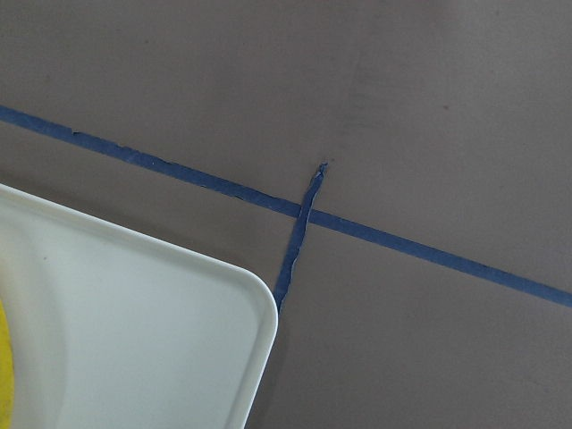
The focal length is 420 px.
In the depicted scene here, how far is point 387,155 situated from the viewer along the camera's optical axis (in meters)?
0.30

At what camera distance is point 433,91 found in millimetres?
311

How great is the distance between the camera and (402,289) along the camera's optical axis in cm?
29.2

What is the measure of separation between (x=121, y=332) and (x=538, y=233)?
0.988 feet

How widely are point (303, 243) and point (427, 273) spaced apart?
91 millimetres

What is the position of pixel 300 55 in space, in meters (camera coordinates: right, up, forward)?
(0.010, 0.118, 0.304)

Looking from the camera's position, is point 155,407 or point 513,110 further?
point 513,110

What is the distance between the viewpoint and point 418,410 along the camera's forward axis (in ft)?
0.93

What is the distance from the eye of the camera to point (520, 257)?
11.94 inches

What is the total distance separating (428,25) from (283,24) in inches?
4.39

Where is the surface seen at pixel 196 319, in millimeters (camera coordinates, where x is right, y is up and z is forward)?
(-59, -67, 272)

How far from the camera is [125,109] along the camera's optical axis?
0.29 metres

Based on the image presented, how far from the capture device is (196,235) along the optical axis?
0.922 ft

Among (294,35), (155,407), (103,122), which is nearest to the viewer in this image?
(155,407)

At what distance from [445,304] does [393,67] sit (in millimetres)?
177

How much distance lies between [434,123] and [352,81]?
0.07 m

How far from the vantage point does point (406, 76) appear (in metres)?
0.31

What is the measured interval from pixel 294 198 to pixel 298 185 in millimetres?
10

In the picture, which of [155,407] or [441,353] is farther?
[441,353]

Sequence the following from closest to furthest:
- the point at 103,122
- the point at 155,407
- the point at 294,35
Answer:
the point at 155,407 → the point at 103,122 → the point at 294,35

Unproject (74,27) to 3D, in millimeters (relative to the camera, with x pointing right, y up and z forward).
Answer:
(-148, 133, 290)

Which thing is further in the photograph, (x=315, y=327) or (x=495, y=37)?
(x=495, y=37)

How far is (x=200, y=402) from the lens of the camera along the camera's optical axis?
26.6 cm
